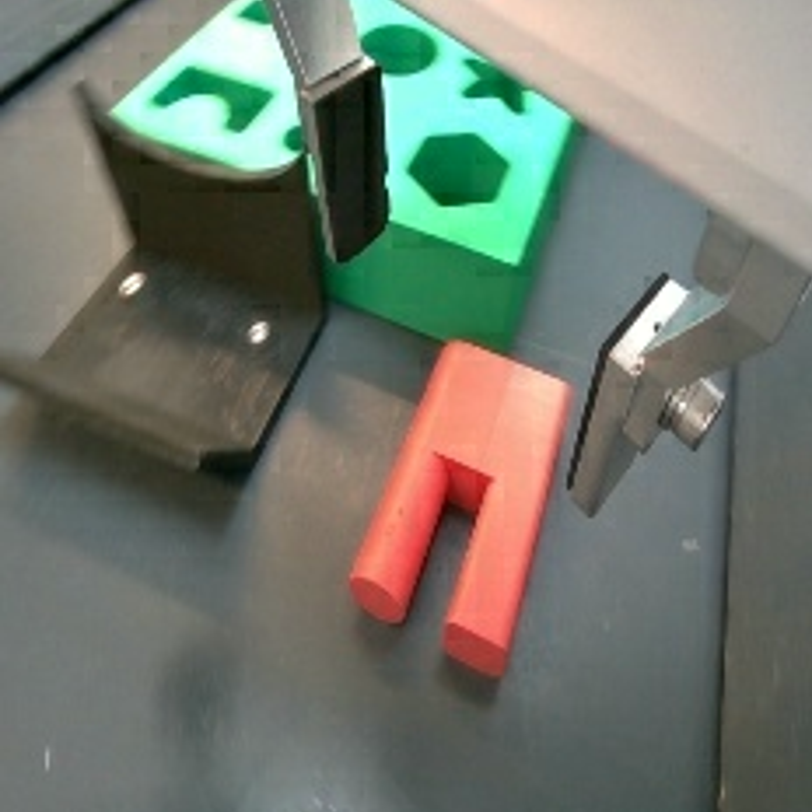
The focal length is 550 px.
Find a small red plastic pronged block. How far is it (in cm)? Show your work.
Pixel: (488, 432)
Endpoints: (394, 475), (537, 532)
Span in the image = √((537 - 394)² + (532 - 475)²) = 154 px
Actual span ≈ 5.9 cm
Distance from the camera = focal length × actual span / span in the image = 550 × 5.9 / 154 = 21.1 cm
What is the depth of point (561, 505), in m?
0.244
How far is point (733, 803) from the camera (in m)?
0.178
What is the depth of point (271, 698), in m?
0.201
